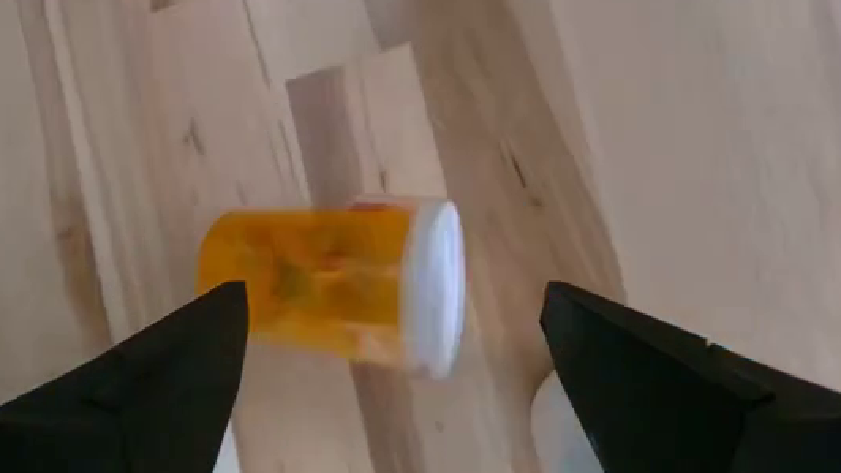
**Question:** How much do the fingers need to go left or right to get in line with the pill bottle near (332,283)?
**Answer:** It comes to 16 mm left.

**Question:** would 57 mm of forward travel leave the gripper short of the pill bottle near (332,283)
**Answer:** No

